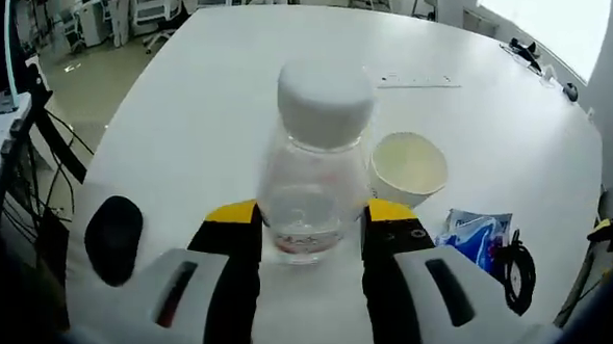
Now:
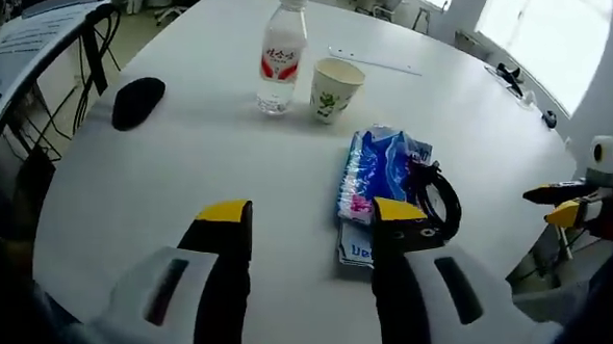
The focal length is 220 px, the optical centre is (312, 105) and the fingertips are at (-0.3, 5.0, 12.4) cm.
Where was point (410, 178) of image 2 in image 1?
[494, 264]
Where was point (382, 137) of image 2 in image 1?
[469, 235]
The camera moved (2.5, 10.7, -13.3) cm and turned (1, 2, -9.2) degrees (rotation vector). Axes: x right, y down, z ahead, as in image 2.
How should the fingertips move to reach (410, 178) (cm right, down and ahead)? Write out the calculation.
Same point in image 1: (494, 264)
Lens distortion: too large to triangulate
Depth by eye ≈ 25.3 cm
Right of the camera ≈ 12.7 cm
Down from the camera ≈ 9.5 cm
Offset = (right, down, depth) − fingertips = (12.7, 9.5, 25.3) − (-0.3, 5.0, 12.4) = (13.0, 4.5, 12.9) cm
Between the fingers? no
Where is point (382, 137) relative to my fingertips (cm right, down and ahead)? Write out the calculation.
Same point in image 1: (469, 235)
Lens distortion: too large to triangulate
Depth by eye ≈ 27.8 cm
Right of the camera ≈ 9.3 cm
Down from the camera ≈ 4.3 cm
Offset = (right, down, depth) − fingertips = (9.3, 4.3, 27.8) − (-0.3, 5.0, 12.4) = (9.6, -0.7, 15.4) cm
Between the fingers? no
